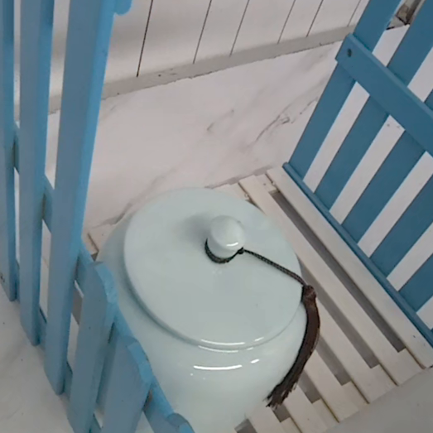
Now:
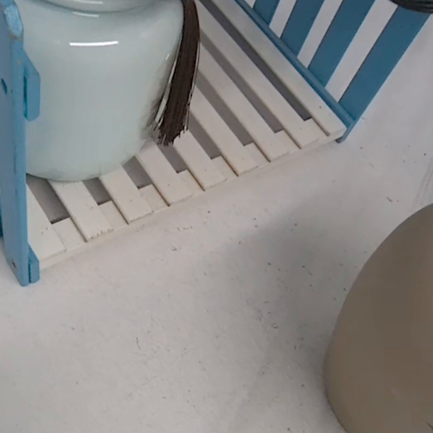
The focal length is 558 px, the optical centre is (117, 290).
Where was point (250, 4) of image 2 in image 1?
[340, 221]
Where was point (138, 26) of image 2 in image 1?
[257, 344]
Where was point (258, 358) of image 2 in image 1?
out of view
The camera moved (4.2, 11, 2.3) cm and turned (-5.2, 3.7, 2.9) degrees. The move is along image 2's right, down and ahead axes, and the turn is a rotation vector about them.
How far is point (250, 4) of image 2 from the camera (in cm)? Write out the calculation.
Same point in image 1: (340, 221)
Lens distortion: small, but non-square pixels can throw off triangulation
Estimated depth ≈ 47.6 cm
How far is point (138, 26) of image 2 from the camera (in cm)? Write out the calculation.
Same point in image 1: (257, 344)
Lens distortion: small, but non-square pixels can throw off triangulation
Estimated depth ≈ 25.4 cm
